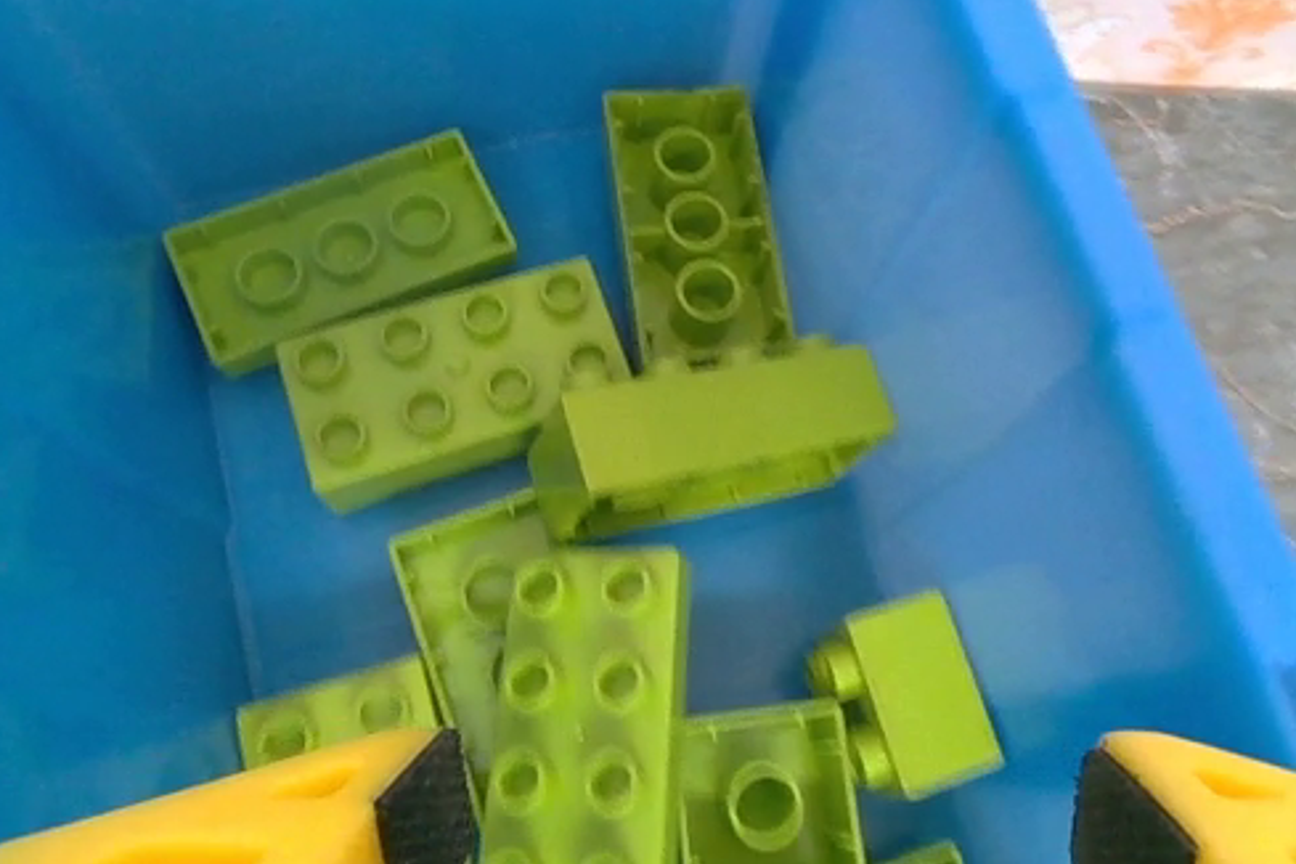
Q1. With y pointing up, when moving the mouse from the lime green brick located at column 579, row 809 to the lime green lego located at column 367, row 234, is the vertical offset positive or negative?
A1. positive

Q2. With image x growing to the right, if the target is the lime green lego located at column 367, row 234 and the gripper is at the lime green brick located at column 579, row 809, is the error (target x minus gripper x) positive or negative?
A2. negative

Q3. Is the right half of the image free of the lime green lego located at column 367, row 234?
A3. yes

